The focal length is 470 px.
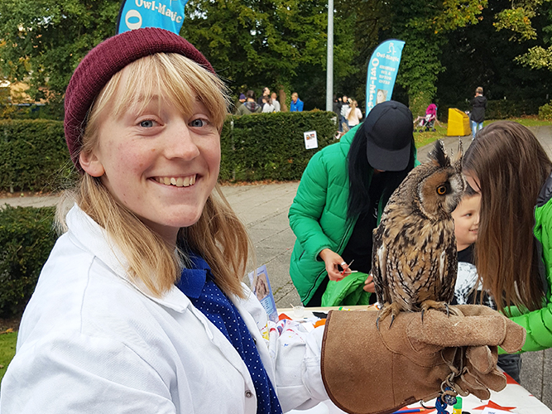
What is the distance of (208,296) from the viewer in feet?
4.52

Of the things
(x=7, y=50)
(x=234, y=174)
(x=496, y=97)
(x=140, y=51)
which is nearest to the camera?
(x=140, y=51)

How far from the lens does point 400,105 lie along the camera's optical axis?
9.77 feet

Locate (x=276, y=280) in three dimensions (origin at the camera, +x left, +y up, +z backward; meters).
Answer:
(0.00, -0.95, -6.11)

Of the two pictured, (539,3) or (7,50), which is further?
(539,3)

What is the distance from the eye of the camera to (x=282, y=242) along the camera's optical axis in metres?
7.73

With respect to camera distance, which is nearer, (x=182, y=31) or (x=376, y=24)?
(x=182, y=31)

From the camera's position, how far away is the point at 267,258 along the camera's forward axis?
22.8 feet

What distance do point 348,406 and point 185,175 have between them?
39.2 inches

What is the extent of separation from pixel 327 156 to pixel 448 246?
1.56 metres

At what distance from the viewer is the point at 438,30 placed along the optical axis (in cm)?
2377

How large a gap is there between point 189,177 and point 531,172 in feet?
6.09

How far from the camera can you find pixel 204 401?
1.14 m

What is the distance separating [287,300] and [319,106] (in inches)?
1112

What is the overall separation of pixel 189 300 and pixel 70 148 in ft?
1.80

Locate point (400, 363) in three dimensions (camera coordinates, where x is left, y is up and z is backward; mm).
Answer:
(-421, -525, -1592)

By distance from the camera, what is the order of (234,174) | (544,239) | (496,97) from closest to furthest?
(544,239), (234,174), (496,97)

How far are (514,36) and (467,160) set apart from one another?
27.9m

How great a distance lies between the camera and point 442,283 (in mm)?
1737

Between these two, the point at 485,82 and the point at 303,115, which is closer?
the point at 303,115

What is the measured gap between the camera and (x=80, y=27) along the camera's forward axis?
1825cm

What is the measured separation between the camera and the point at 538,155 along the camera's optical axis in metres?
2.37

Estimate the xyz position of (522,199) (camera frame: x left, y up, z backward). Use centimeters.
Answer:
(-123, 3, -236)
